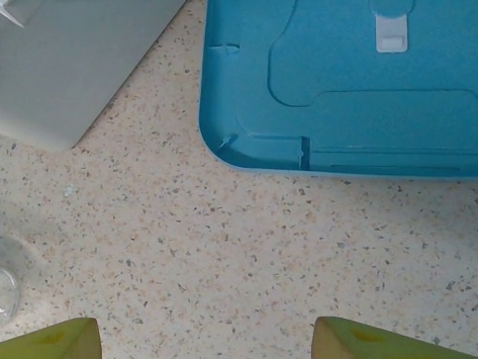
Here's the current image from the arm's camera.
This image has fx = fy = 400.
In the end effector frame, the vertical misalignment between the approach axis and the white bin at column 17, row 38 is 5.4 cm up.
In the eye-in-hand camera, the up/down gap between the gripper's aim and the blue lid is 3.5 cm up.
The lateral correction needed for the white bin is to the left.
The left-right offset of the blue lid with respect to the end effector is 10.3 cm right.
